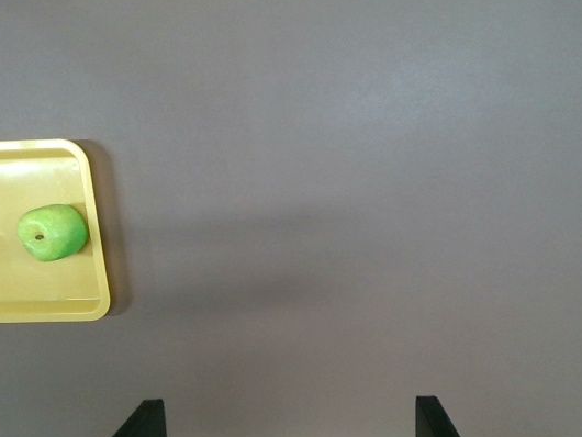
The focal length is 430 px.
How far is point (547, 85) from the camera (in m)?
0.55
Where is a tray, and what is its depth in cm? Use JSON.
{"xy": [9, 283], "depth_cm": 64.9}
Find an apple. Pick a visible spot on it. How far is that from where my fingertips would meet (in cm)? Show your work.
Where the fingertips would meet: at (290, 405), depth ≈ 16.4 cm
Apple: at (53, 233), depth ≈ 55.3 cm
Forward = object depth − fingertip depth = 55.3 − 16.4 = 38.9 cm
Right of the fingertips ≈ -33.8 cm
Down from the fingertips ≈ -8.3 cm
Total distance = √(forward² + right² + down²) = √(38.9² + (-33.8)² + (-8.3)²) = 52.2 cm
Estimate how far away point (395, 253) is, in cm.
61.3
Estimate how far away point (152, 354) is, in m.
0.67
